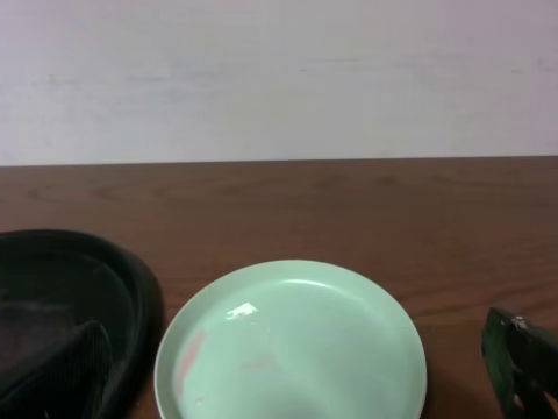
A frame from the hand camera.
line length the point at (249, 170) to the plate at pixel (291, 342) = 0.35 m
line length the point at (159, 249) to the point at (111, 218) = 0.11 m
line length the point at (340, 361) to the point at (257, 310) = 0.08 m
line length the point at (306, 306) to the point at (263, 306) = 0.04 m
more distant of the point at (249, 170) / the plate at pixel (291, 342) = The point at (249, 170)
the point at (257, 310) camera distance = 0.32 m
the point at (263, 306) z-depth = 0.33 m
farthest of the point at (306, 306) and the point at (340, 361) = The point at (306, 306)
